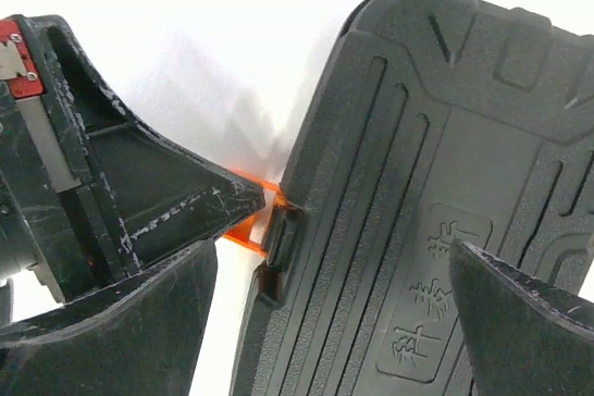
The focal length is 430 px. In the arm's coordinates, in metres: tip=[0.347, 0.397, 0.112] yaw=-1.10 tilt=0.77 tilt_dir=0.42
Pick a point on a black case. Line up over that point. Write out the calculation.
Black case: pixel (475, 123)
Where the gripper would land: (338, 227)
Gap right in the image ≈ 0.058 m
Gap up in the image ≈ 0.043 m
Image right, in the arm's axes = (cos(yaw), sin(yaw)) = (cos(-1.10), sin(-1.10)) = (0.454, -0.891)
Image up, in the arm's axes = (-sin(yaw), cos(yaw)) = (0.891, 0.454)
Move = gap right × image right + gap up × image up = 0.058 × (0.454, -0.891) + 0.043 × (0.891, 0.454) = (0.065, -0.032) m
Goal = tip + move = (0.347, 0.397) + (0.065, -0.032) = (0.412, 0.365) m
Length of the move = √(0.065² + (-0.032)²) = 0.072 m
Lined up before moving (within 0.02 m)? 0.072 ≥ 0.02, so no
